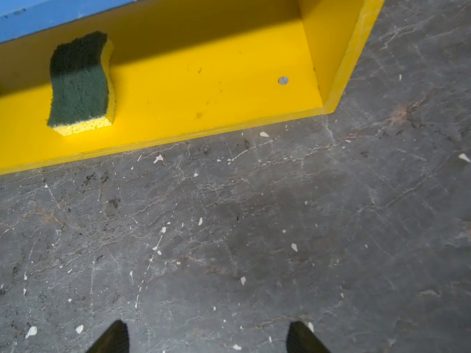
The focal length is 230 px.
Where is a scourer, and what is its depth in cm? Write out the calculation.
Pixel: (84, 94)
Edge pixels: (77, 38), (82, 131)
Size in pixels = sqrt((82 - 77)^2 + (131 - 38)^2) = 93 px
True size: about 11.1 cm
Distance from the camera = focal length * true size / size in pixels = 230 * 11.1 / 93 = 27.5 cm
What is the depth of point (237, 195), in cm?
22.2
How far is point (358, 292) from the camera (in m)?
0.180
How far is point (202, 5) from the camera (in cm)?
28.4
